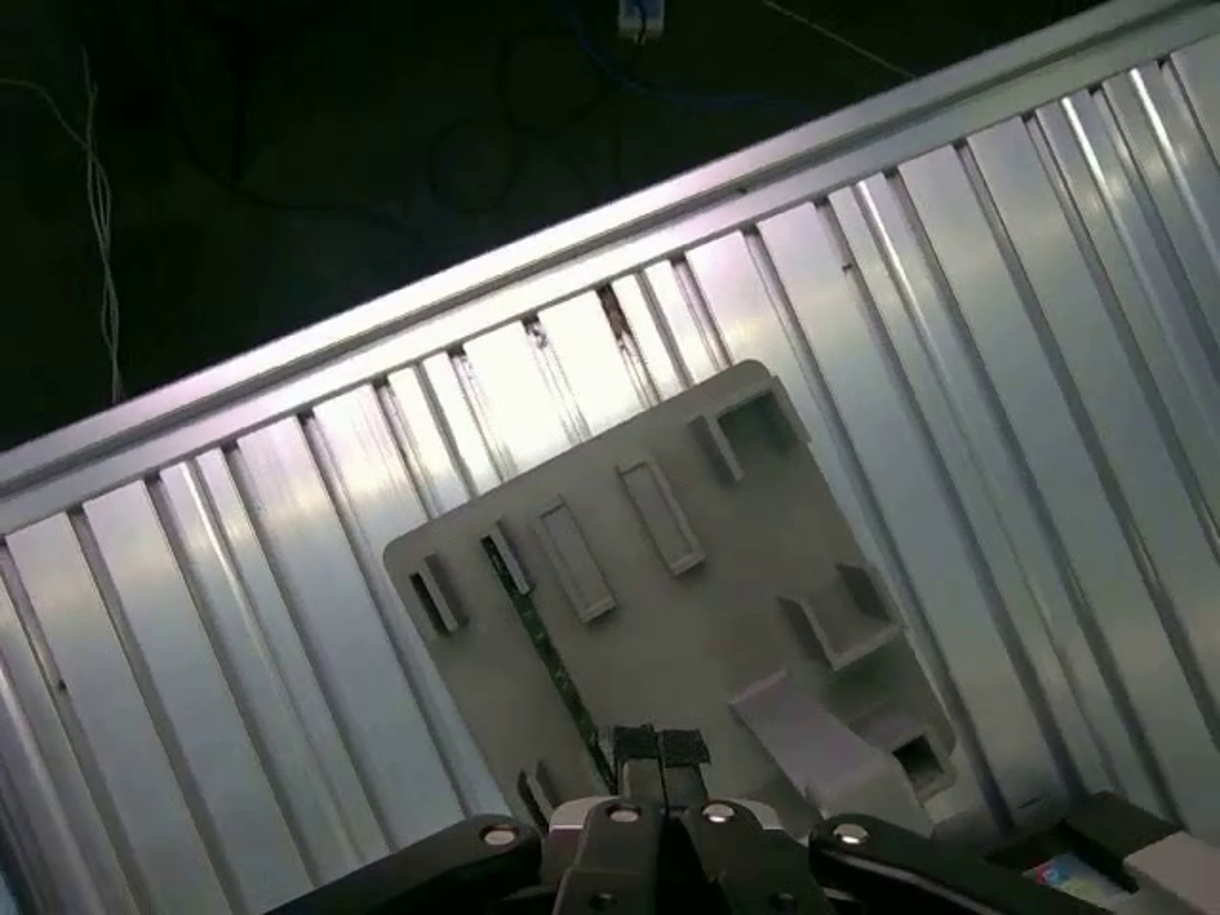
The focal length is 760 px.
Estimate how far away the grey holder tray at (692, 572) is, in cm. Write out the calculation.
Physical span ≈ 19.8 cm
Edges: (492, 769), (875, 576)
Apparent span = √((875 - 492)² + (769 - 576)²) = 429 px
Depth = focal length · physical span / apparent span = 760 · 19.8 / 429 = 35.1 cm
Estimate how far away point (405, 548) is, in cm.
36.0
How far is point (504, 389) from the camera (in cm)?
37.2
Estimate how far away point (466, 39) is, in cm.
118.6
